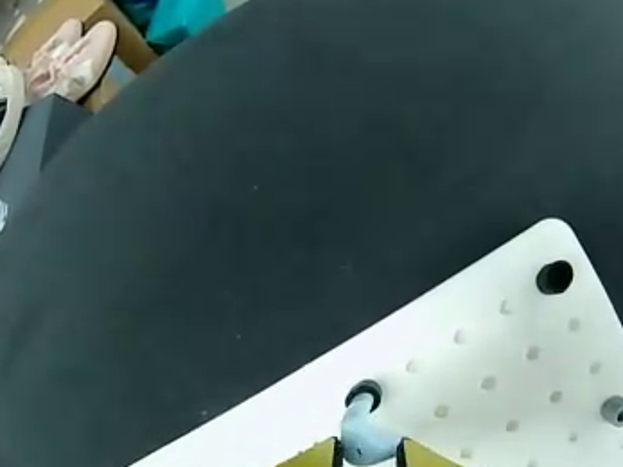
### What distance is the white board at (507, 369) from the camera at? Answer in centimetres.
about 11.5cm

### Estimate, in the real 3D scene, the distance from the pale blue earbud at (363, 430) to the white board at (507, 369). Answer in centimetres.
about 6.4cm

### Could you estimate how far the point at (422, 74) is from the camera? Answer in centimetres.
about 15.3cm

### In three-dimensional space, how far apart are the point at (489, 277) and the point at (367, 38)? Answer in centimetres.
about 12.3cm

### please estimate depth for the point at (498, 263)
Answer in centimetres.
about 12.3cm

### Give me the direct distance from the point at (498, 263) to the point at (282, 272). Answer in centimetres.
about 8.2cm

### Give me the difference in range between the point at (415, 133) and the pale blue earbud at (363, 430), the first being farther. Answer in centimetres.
about 6.3cm

